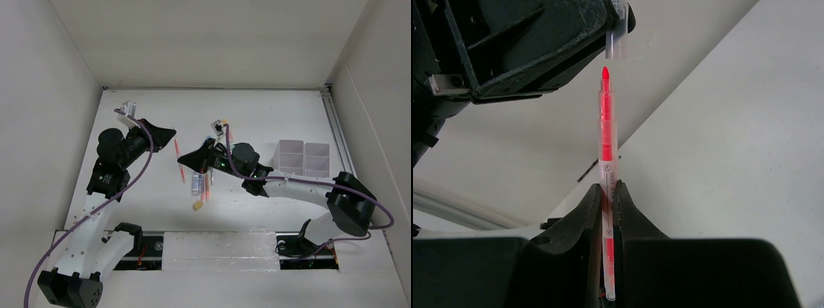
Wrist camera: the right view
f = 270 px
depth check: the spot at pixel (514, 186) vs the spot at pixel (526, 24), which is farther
spot at pixel (514, 186)
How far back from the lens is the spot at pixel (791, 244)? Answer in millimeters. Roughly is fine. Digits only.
292
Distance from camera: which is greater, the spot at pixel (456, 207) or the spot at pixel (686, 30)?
spot at pixel (456, 207)
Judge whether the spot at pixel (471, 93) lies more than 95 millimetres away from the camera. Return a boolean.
true
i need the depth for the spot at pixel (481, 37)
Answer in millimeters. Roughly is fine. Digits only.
142
